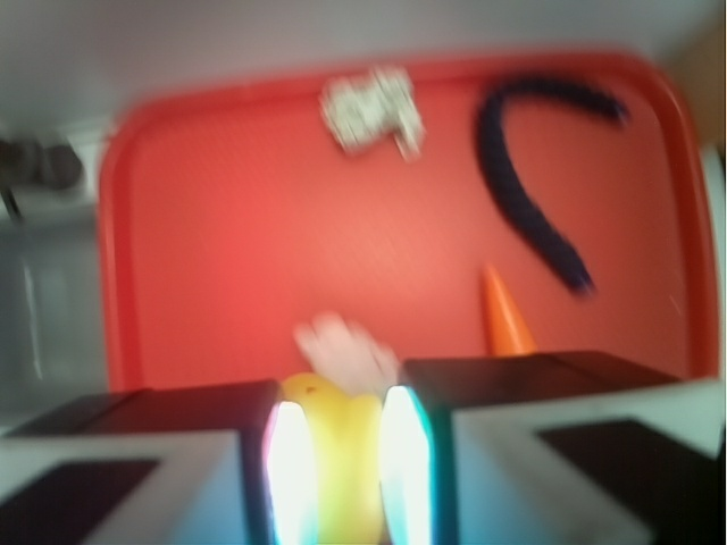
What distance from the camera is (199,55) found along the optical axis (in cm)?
21.9

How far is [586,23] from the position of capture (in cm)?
21.3

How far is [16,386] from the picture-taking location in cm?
26.4

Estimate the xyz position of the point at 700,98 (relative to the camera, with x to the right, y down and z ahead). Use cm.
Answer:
(23.7, -12.0, 21.8)

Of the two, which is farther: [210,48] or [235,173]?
[235,173]

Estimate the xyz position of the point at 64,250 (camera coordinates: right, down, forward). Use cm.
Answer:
(-20.7, -2.0, 26.4)

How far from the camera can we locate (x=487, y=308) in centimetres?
23.6

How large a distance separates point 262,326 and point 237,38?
0.578ft

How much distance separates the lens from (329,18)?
20.5cm

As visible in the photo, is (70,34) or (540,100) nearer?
(70,34)

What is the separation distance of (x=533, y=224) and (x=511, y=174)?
0.034m

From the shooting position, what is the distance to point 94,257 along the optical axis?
0.861 ft

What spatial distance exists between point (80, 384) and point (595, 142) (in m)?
0.399

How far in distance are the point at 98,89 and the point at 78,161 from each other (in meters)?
0.060

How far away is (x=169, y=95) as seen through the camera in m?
0.248

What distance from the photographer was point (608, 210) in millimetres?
240

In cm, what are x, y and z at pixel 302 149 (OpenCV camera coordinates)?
(-2.9, -8.7, 25.2)

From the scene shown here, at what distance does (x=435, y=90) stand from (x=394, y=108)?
4.4cm

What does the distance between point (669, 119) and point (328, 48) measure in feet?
0.779

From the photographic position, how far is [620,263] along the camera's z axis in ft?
0.783

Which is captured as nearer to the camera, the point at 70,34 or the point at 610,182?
the point at 70,34
